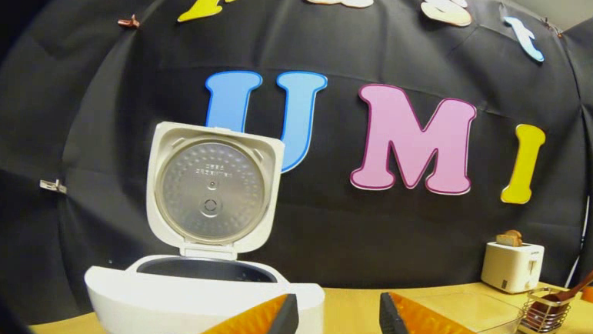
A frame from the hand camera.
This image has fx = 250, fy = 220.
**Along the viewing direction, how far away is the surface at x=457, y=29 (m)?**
0.550m.

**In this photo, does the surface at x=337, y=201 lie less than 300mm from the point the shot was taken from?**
No.

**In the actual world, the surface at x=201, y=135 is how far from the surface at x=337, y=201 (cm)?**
37.0cm.

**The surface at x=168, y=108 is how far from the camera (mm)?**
647mm.

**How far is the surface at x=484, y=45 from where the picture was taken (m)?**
0.526m.

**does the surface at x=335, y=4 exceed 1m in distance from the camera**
No.

